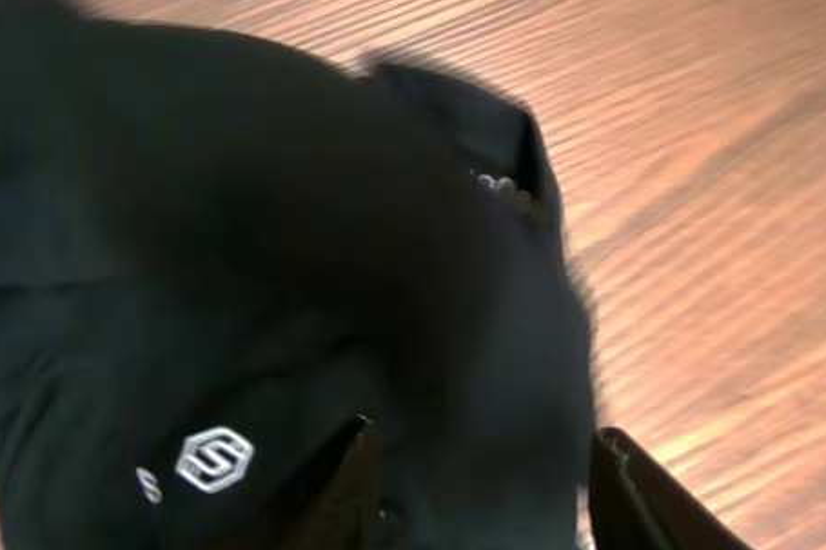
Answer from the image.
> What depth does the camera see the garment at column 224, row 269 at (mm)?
227
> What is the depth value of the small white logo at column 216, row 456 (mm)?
213
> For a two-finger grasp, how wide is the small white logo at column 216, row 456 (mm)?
25
